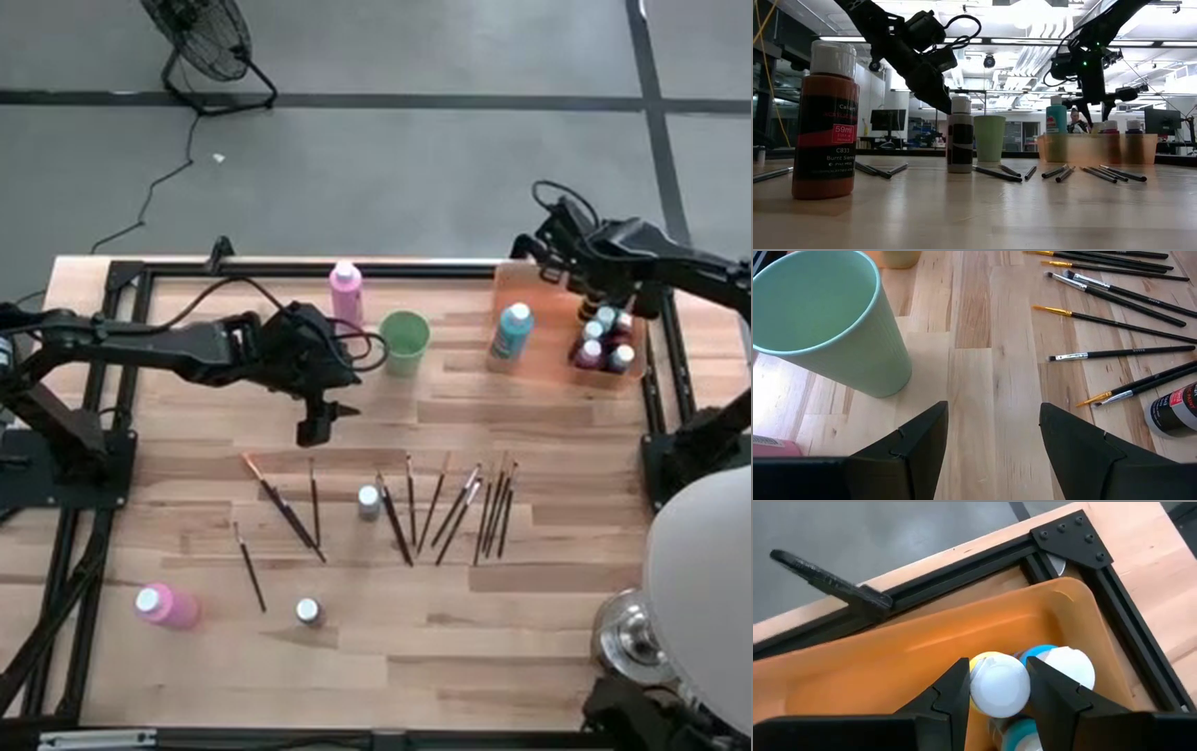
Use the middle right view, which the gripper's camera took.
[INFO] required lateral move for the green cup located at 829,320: left
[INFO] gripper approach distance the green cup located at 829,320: 8.6 centimeters
